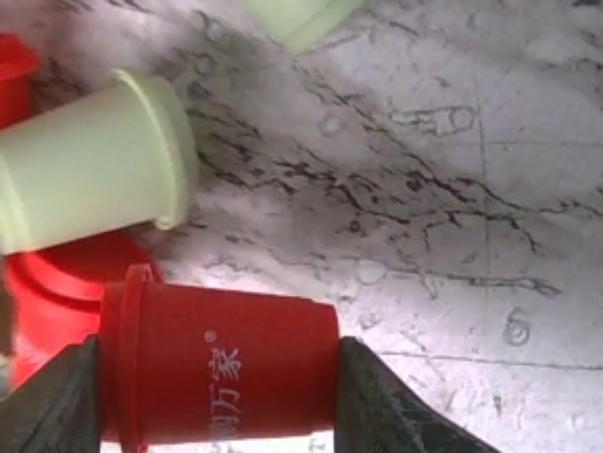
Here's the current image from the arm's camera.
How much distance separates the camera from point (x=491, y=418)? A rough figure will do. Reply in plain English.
It's roughly 198 mm from the lens.

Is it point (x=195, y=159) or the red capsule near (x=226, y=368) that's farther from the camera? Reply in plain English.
Point (x=195, y=159) sits farther back.

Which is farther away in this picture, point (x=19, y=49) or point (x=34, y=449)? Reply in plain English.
Point (x=19, y=49) sits farther back.

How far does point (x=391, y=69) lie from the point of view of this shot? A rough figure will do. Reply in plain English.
188 mm, roughly.

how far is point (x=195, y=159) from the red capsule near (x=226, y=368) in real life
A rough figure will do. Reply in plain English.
Around 53 mm, point to point.

